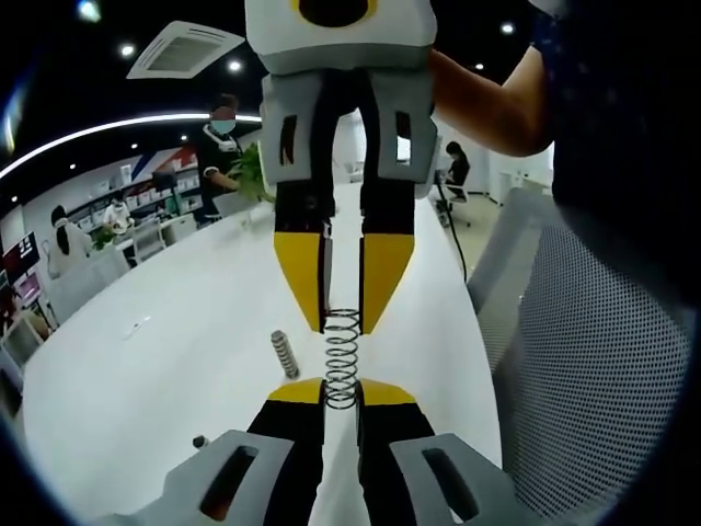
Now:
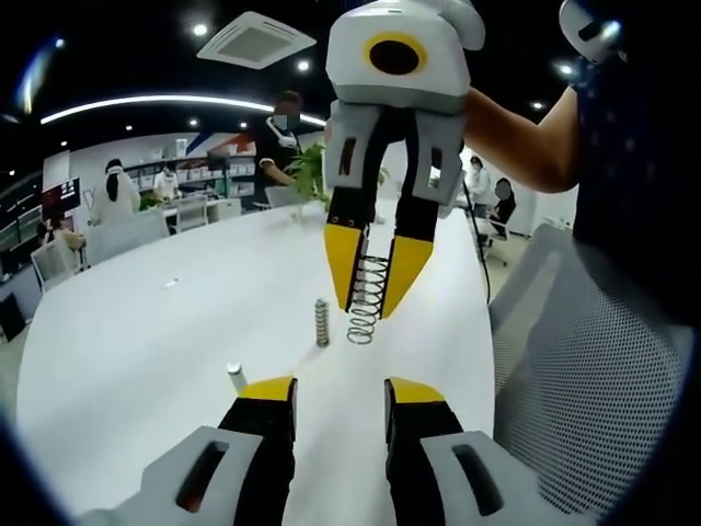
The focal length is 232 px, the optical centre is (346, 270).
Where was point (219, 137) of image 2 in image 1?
[162, 155]
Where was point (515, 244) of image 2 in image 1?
[477, 205]
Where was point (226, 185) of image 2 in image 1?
[176, 203]
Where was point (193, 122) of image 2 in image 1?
[134, 145]
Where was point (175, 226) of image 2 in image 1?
[134, 256]
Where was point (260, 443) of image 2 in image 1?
on the gripper
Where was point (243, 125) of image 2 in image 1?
[184, 138]
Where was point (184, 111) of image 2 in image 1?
[124, 136]
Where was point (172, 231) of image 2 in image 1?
[132, 264]
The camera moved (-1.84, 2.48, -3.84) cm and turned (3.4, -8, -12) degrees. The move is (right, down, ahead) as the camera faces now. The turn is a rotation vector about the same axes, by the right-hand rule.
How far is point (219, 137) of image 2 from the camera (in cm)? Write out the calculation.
Same point in image 1: (162, 155)
Lens distortion: too large to triangulate
Depth ≈ 391.8 cm
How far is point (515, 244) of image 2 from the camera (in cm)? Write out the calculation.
Same point in image 1: (477, 205)
Lens distortion: too large to triangulate
Depth ≈ 376.8 cm
